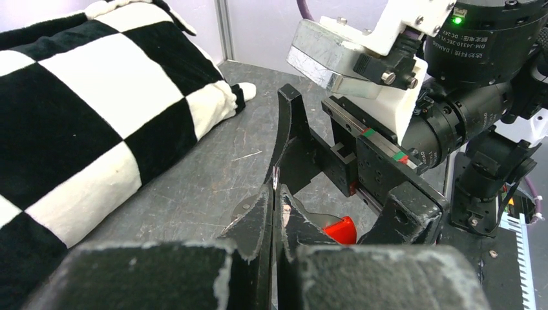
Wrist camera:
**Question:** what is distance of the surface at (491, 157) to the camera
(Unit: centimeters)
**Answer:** 43.1 cm.

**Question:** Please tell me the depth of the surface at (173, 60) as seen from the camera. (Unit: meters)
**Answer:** 0.537 m.

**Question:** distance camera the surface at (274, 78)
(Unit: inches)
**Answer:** 33.5 in.

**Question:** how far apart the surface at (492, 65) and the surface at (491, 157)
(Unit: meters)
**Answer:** 0.349 m.

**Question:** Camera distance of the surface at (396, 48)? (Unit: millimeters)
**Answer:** 122 mm.

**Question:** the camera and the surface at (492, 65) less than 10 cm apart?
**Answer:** No.

